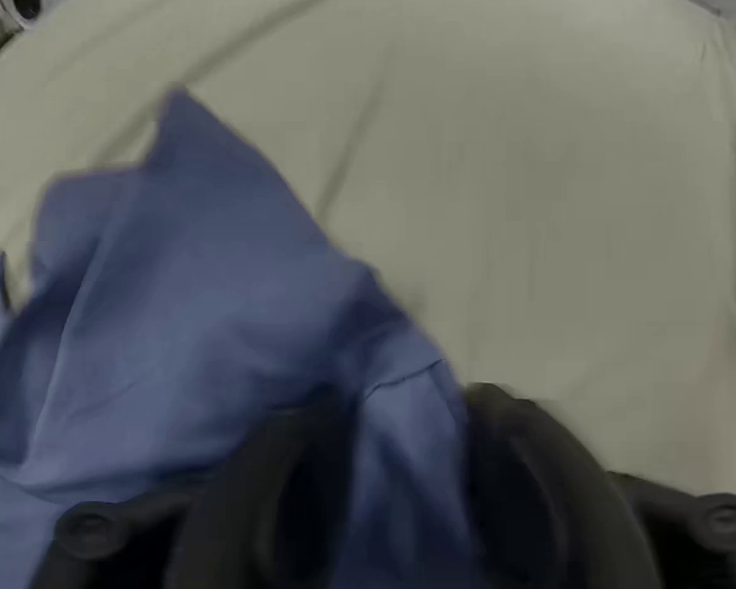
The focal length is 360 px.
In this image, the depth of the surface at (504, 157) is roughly 14.3 cm.
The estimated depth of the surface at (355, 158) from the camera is 14.7 cm.
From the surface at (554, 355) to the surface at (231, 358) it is 10.1 cm.
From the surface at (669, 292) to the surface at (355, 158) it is 14.7 cm.
